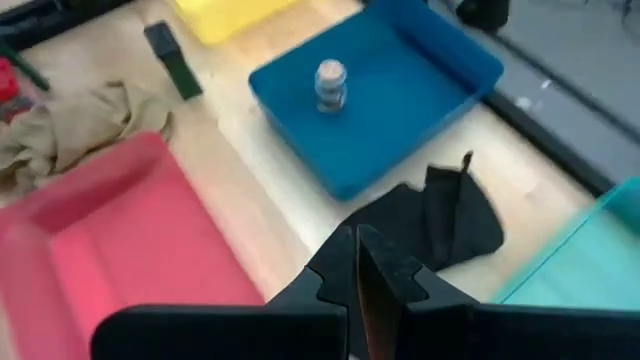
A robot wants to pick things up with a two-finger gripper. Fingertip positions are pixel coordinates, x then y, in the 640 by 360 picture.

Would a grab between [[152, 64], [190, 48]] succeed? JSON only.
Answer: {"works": true}

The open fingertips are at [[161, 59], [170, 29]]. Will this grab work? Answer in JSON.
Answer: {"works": false, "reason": "finger_hits_object"}

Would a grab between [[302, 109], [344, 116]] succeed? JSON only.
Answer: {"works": false, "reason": "misses"}

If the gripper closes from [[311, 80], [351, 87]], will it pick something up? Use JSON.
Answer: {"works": true}

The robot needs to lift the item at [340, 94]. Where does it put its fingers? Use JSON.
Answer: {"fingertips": [[312, 94], [347, 82]]}

